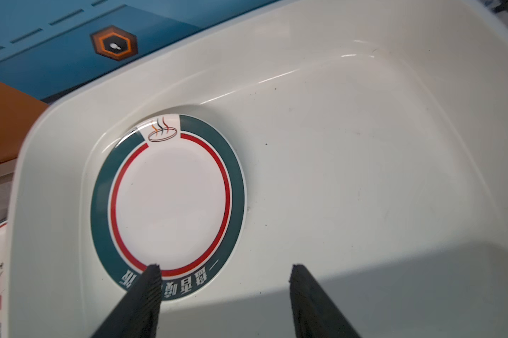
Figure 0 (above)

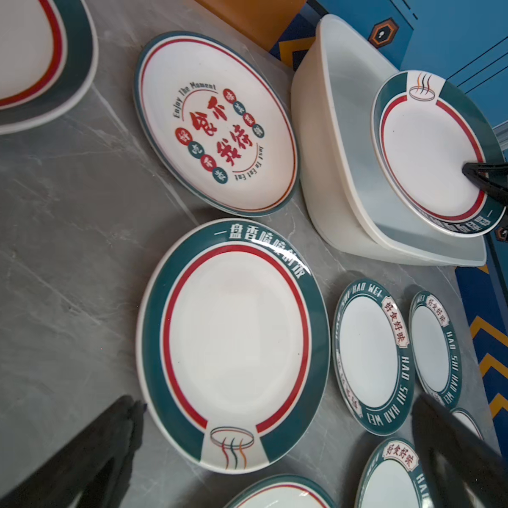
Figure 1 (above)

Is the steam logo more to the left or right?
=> Right
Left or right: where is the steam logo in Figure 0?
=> Left
